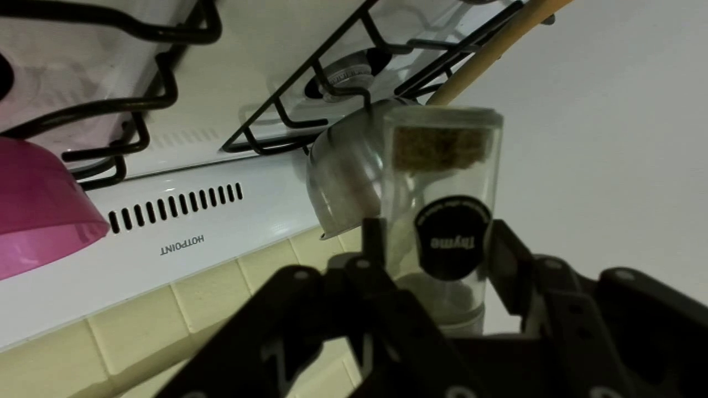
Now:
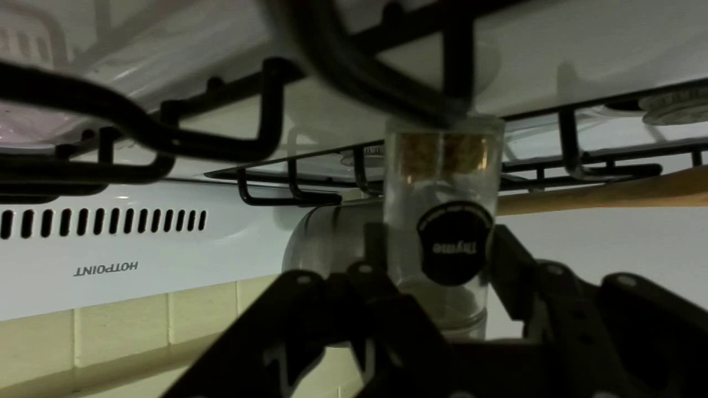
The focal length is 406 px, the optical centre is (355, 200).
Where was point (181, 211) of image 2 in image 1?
[219, 187]
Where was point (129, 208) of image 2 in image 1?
[179, 194]
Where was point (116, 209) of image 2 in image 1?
[170, 197]
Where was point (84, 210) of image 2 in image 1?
[148, 203]
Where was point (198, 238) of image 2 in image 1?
[240, 206]
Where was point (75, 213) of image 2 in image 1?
[143, 206]
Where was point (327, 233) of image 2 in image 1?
[328, 150]
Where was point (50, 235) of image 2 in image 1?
[132, 227]
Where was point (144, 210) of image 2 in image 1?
[191, 193]
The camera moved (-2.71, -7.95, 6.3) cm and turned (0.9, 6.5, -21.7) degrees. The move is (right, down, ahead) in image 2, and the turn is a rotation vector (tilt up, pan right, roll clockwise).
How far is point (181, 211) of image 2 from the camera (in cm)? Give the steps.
In image 1: (219, 187)
Lens distortion: small
Corrected for the turn = (219, 187) rotated by (-0.9, -6.5, 21.7) degrees = (181, 132)
Parallax in y = 132 - 211 = -79 px
Pixels from centre = 132 - 200 = -68 px
Depth = (focal length * move down - pixels from centre * move ahead) / parallax = (406 * (-7.95) - (-68) * 6.3) / (-79) = (-3227.7 - (-428.4)) / (-79) = -2799.3 / (-79) = 35.4 cm
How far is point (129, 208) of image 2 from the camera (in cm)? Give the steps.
In image 1: (179, 194)
Lens distortion: small
Corrected for the turn = (179, 194) rotated by (-0.9, -6.5, 21.7) degrees = (137, 123)
Parallax in y = 123 - 208 = -85 px
Pixels from centre = 123 - 200 = -77 px
Depth = (focal length * move down - pixels from centre * move ahead) / parallax = (406 * (-7.95) - (-77) * 6.3) / (-85) = (-3227.7 - (-485.1)) / (-85) = -2742.6 / (-85) = 32.3 cm
